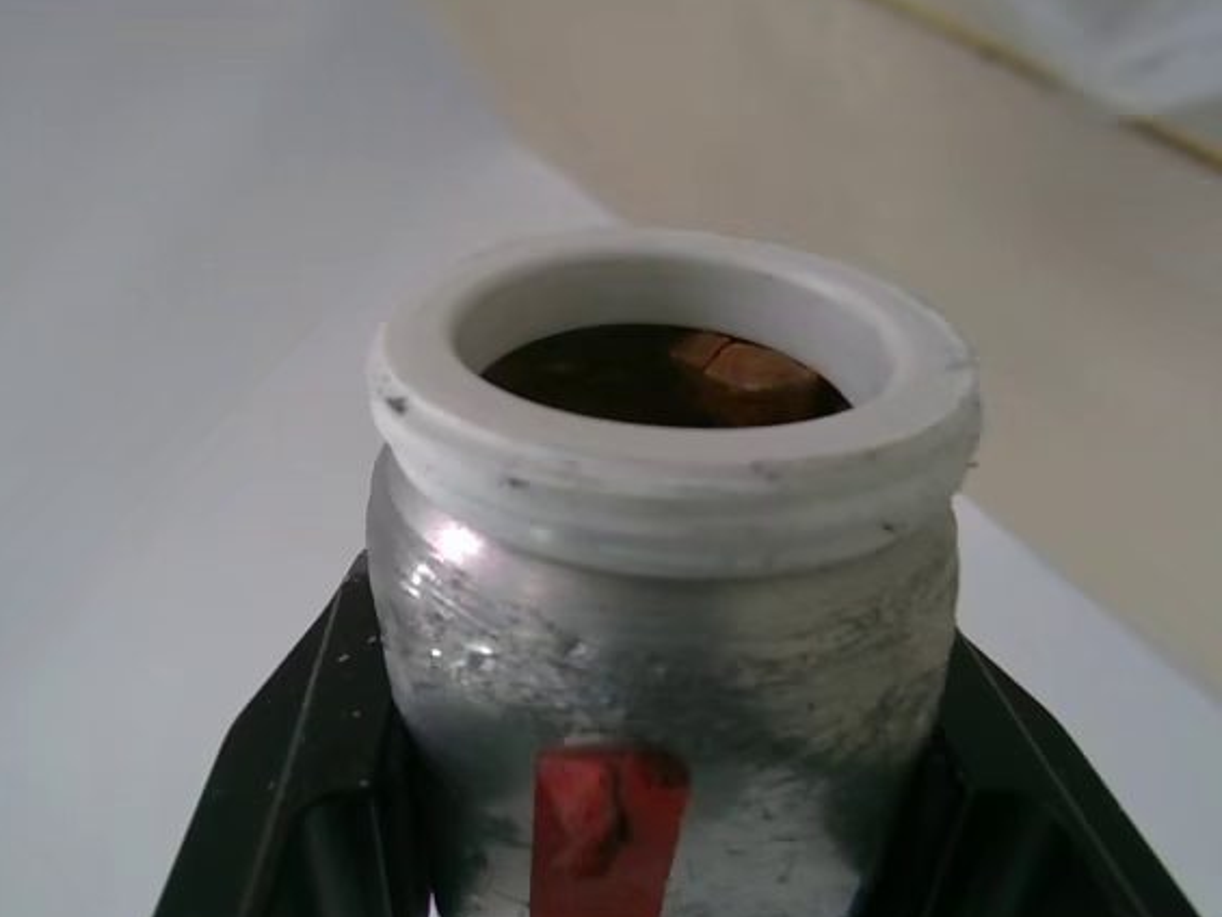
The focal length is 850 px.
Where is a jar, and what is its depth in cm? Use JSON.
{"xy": [719, 597], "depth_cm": 5.4}
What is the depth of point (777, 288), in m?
0.066
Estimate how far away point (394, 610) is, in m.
0.062
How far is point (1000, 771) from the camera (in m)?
0.061
